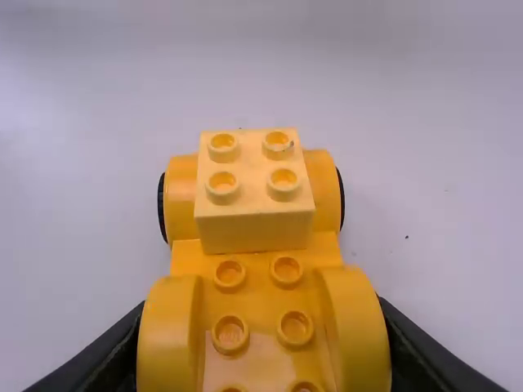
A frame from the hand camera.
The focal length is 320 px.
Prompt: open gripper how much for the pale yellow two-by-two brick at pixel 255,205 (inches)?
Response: Approx. 1.2 inches

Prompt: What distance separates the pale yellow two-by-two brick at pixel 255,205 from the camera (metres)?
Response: Approx. 0.082 metres

